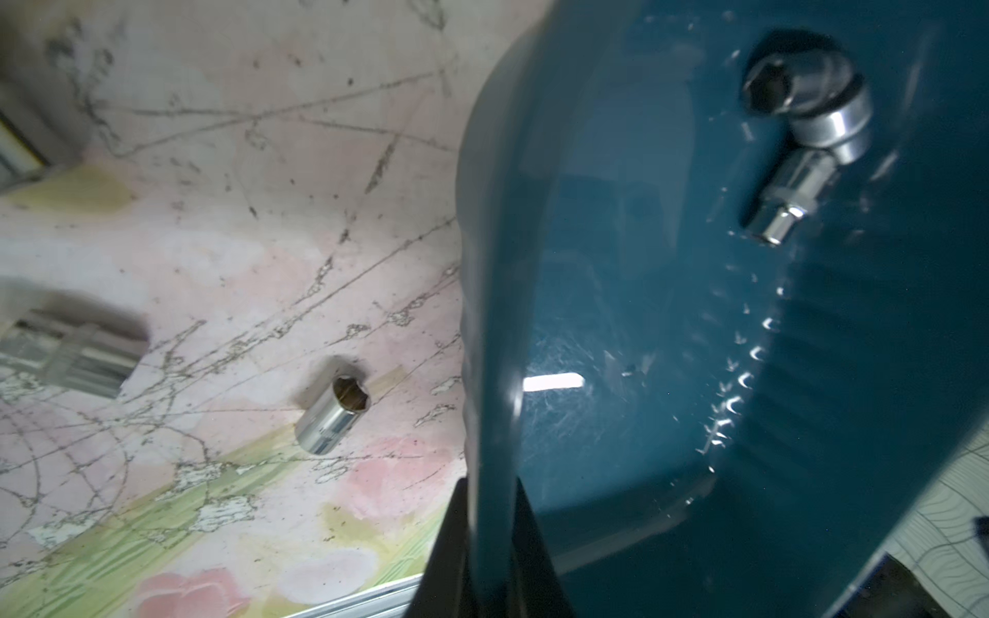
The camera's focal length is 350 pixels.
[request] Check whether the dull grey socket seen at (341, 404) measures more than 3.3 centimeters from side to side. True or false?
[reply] false
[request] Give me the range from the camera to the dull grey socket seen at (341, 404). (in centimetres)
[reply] The z-distance from the camera to the dull grey socket seen at (341, 404) is 12.8 centimeters.
